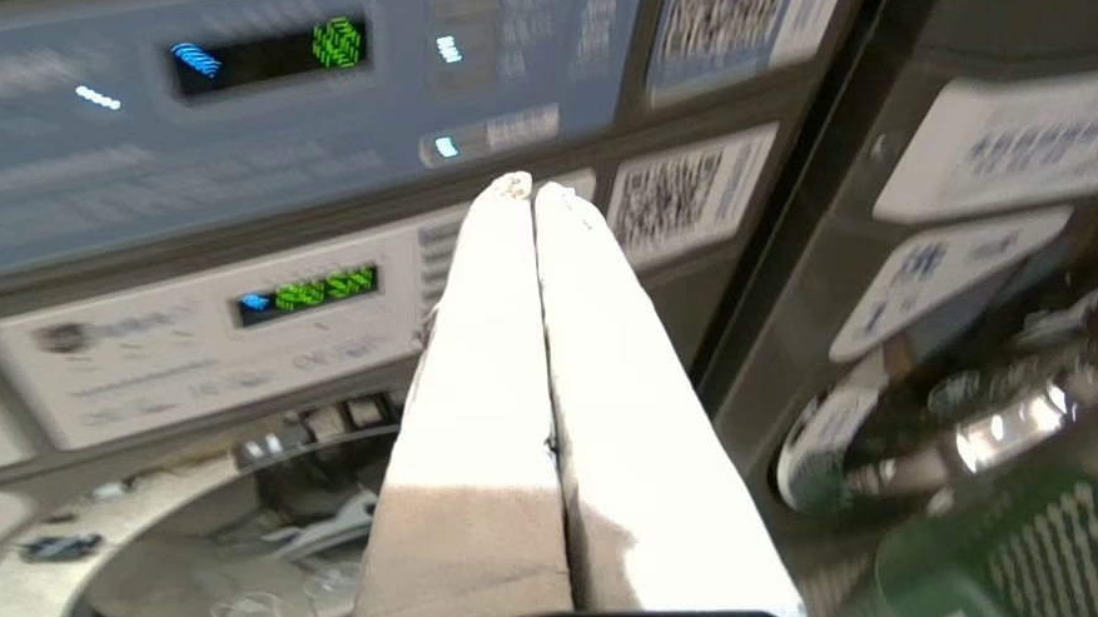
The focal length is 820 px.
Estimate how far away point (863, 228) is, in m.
0.534
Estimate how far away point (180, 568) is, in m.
0.541
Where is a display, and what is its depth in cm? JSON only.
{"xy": [324, 48], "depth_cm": 27.9}
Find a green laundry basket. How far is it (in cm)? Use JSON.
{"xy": [1032, 592], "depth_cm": 94.0}
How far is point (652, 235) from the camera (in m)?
0.463
